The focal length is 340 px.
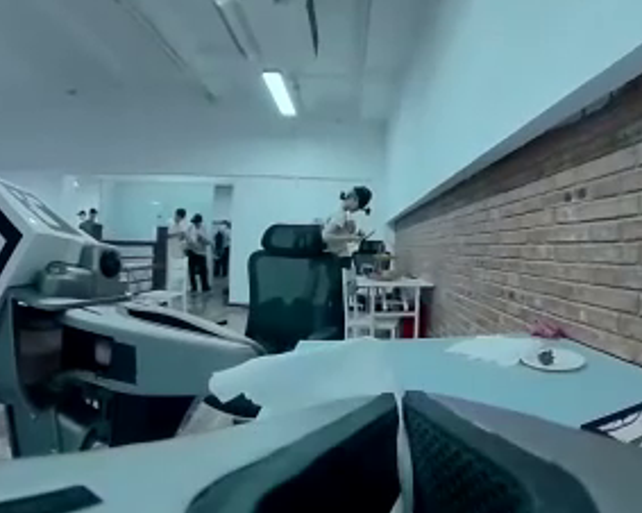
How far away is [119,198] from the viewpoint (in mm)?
5494

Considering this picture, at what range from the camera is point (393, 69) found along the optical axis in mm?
3567

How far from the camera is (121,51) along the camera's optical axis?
12.936 feet

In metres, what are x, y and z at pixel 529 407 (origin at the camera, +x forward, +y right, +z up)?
(0.492, 0.342, -0.269)

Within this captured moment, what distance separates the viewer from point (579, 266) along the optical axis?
80.6cm

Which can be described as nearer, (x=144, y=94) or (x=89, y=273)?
(x=89, y=273)

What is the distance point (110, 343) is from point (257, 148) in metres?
5.35

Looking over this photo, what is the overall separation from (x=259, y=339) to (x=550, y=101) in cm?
165.6

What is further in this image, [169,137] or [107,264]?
[169,137]

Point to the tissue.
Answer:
(266, 382)

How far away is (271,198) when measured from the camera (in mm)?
5174

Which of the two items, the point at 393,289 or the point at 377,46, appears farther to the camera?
the point at 377,46

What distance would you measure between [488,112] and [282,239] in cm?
121.7

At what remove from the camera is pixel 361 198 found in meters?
2.97

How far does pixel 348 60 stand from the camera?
364.0cm

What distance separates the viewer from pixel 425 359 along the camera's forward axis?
0.81 metres

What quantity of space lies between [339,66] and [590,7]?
3.78 m

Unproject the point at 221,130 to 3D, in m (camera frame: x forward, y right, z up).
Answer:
(5.205, -1.606, 1.922)
